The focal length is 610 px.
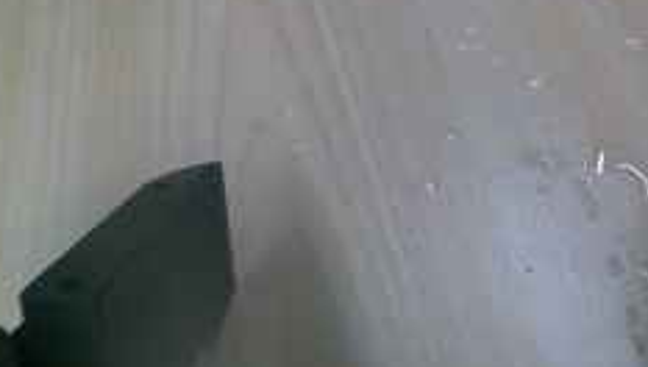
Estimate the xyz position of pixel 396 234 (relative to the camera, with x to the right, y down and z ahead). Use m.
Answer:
(0.013, 0.009, 0.107)

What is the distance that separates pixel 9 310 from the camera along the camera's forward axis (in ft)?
0.363

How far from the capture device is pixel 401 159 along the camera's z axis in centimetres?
11.3

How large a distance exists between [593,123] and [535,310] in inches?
1.55

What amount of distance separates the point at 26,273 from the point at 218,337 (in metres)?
0.037

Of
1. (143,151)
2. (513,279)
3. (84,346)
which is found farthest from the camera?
(143,151)

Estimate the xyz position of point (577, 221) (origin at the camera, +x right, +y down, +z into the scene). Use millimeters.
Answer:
(45, 7, 103)

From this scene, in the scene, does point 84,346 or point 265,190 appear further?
point 265,190

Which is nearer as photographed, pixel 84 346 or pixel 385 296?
pixel 84 346

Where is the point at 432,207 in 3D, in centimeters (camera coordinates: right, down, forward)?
(2.0, 0.4, 10.8)

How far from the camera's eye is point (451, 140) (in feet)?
0.373

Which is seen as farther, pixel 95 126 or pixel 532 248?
pixel 95 126

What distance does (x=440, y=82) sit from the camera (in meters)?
0.120

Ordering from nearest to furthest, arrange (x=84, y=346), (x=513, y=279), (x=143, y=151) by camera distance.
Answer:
(x=84, y=346) → (x=513, y=279) → (x=143, y=151)

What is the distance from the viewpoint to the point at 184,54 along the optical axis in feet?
0.434

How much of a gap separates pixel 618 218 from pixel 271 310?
6.3 cm

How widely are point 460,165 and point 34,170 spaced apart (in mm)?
81

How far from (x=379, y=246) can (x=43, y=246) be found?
6.0 centimetres

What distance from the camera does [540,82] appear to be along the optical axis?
0.117 meters

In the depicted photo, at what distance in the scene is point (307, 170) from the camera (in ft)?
0.377

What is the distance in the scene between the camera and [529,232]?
10.3cm

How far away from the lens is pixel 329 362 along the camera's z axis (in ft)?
0.323
